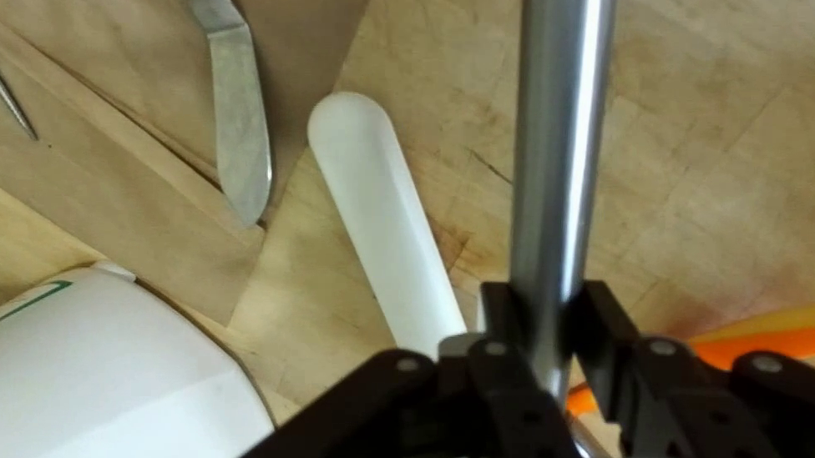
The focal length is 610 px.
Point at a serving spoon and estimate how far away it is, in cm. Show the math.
Pixel: (559, 156)
Edges: (515, 174), (596, 178)
Size in pixels = √((596 - 515)² + (178 - 174)²) = 81 px
True size ≈ 1.9 cm
Depth = focal length × true size / size in pixels = 610 × 1.9 / 81 = 14.3 cm
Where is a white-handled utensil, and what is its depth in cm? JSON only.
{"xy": [389, 223], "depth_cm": 21.1}
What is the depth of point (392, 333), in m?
0.240
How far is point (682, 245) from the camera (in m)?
0.196
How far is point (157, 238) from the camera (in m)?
0.270
